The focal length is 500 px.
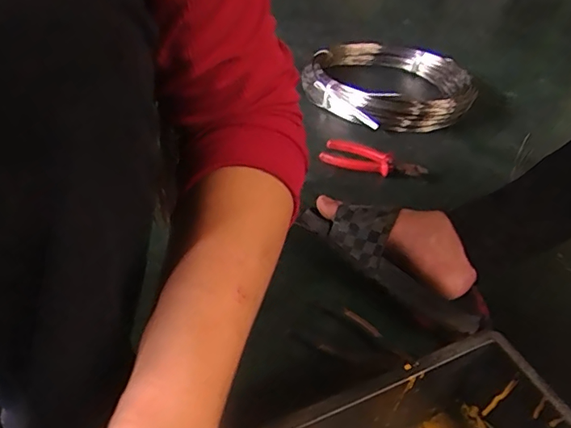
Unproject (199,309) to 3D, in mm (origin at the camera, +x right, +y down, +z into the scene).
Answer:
(-33, 37, 192)

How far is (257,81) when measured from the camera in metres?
0.26

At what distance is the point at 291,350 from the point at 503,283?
0.35 meters

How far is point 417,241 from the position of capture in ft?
2.03

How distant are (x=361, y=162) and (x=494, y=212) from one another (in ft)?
0.94

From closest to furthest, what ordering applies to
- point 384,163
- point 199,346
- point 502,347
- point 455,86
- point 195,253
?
1. point 199,346
2. point 195,253
3. point 502,347
4. point 384,163
5. point 455,86

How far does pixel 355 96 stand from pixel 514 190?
45.7cm

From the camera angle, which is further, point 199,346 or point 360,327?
point 360,327

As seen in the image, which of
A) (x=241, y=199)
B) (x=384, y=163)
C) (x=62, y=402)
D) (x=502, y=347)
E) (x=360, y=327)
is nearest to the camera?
(x=241, y=199)

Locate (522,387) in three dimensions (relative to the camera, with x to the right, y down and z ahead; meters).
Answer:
(0.204, 0.150, 0.425)

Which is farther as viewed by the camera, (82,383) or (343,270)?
(343,270)

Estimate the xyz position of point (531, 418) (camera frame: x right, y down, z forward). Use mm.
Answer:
(213, 177, 426)

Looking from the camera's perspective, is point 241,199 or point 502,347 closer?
point 241,199

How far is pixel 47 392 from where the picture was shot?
0.26 meters

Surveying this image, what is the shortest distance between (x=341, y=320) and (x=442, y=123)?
2.002 ft

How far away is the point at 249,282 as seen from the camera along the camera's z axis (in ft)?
0.70

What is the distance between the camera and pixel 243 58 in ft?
0.80

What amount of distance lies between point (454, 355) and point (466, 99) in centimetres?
82.9

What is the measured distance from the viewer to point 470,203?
0.70 metres

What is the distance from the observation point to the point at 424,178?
2.875 feet

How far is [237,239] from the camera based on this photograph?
0.22 m

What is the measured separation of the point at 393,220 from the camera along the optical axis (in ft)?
2.06

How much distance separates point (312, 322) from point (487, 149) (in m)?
0.63
